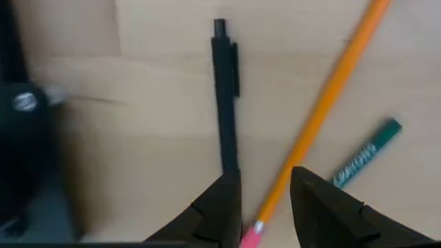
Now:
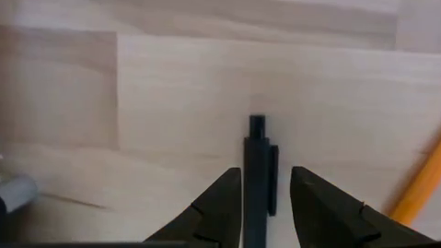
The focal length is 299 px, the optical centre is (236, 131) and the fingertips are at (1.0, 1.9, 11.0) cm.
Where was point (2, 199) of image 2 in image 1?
[46, 95]
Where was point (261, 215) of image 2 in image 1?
[229, 99]
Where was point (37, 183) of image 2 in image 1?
[67, 88]
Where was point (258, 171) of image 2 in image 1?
[223, 62]
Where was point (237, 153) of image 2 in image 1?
[207, 50]
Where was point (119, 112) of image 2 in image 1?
[119, 27]
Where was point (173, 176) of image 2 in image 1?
[165, 73]
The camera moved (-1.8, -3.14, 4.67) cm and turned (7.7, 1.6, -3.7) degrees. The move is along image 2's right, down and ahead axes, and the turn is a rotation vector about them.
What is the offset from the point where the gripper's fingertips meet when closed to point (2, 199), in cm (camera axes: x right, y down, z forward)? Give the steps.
Match in image 1: (46, 95)
Lens distortion: small
Corrected for the turn = (46, 95) rotated by (-7.7, -1.6, 3.7) degrees = (37, 123)
Disparity in y = 123 - 199 = -76 px
Pixels from centre = 123 - 131 = -8 px
Depth = (focal length × move down - pixels from centre × move ahead) / disparity = (299 × (-3.14) - (-8) × 4.67) / (-76) = (-938.86 - (-37.36)) / (-76) = -901.5 / (-76) = 11.9 cm
Right of the camera ≈ -9.5 cm
Down from the camera ≈ 2.7 cm
Offset = (right, down, depth) - fingertips = (-9.5, 2.7, 11.9) - (1.0, 1.9, 11.0) = (-10.5, 0.8, 0.9) cm
Between the fingers? no
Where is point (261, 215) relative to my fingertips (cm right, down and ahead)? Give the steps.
Match in image 1: (229, 99)
Lens distortion: small
Corrected for the turn = (229, 99) rotated by (-7.7, -1.6, 3.7) degrees = (221, 139)
Disparity in y = 139 - 215 = -76 px
Pixels from centre = 139 - 131 = 8 px
Depth = (focal length × move down - pixels from centre × move ahead) / disparity = (299 × (-3.14) - 8 × 4.67) / (-76) = (-938.86 - 37.36) / (-76) = -976.22 / (-76) = 12.8 cm
Right of the camera = (x - centre x) × depth / focal length = (261 - 236) × 12.8 / 299 = 1.1 cm
Down from the camera = (y - centre y) × depth / focal length = (215 - 131) × 12.8 / 299 = 3.6 cm
Offset = (right, down, depth) - fingertips = (1.1, 3.6, 12.8) - (1.0, 1.9, 11.0) = (0.1, 1.7, 1.8) cm
Between the fingers? no
